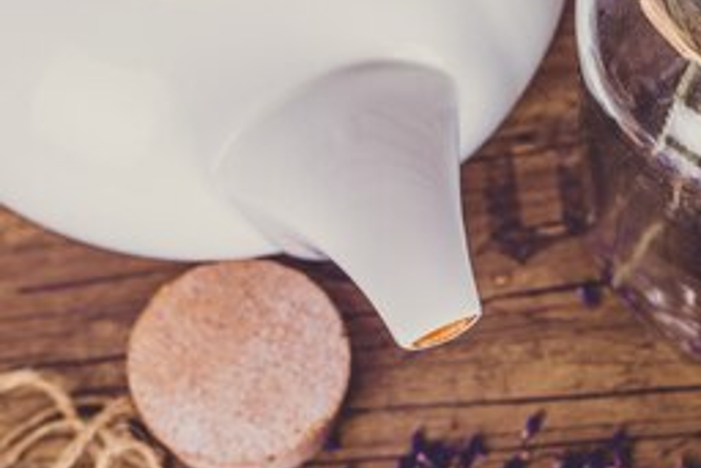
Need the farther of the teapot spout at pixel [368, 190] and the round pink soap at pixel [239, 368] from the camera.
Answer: The round pink soap is more distant.
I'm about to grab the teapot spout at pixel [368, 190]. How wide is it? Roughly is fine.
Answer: The teapot spout at pixel [368, 190]: about 0.04 m.
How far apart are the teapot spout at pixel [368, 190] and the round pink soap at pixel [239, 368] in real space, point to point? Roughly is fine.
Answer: Estimated: 0.12 m.
